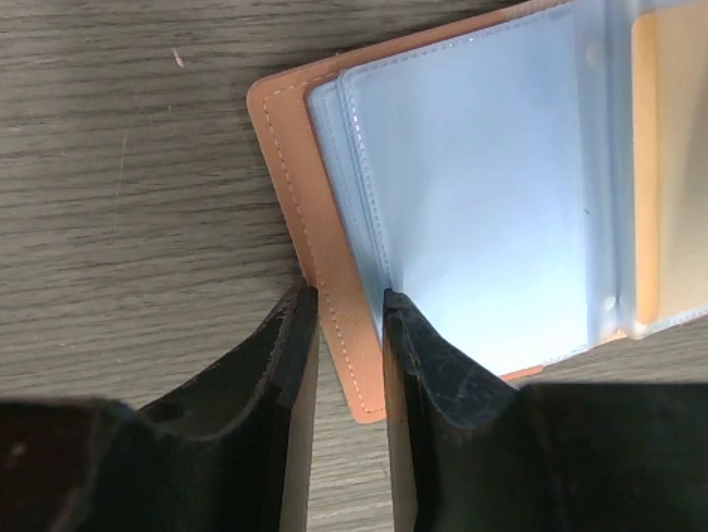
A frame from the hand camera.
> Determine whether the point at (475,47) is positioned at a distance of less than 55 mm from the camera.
nope
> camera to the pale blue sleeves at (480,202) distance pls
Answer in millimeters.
144 mm
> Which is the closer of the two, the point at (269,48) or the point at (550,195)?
the point at (269,48)
